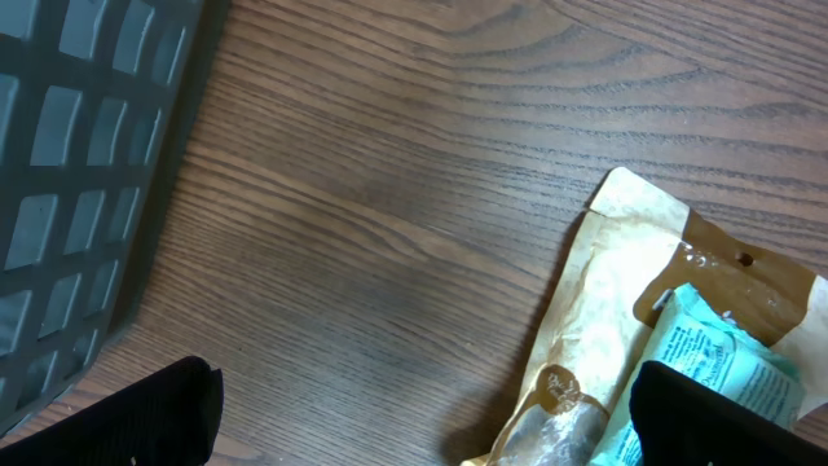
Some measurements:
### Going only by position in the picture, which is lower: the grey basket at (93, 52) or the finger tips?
the finger tips

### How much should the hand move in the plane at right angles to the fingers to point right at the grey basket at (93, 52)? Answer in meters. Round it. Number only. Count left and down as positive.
+0.11, -0.07

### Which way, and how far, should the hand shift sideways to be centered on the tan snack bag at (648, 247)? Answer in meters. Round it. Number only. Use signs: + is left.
-0.11

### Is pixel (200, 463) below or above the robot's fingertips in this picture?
below

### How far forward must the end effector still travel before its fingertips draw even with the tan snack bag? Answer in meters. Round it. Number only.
0.11

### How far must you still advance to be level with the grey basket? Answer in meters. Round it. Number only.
0.08

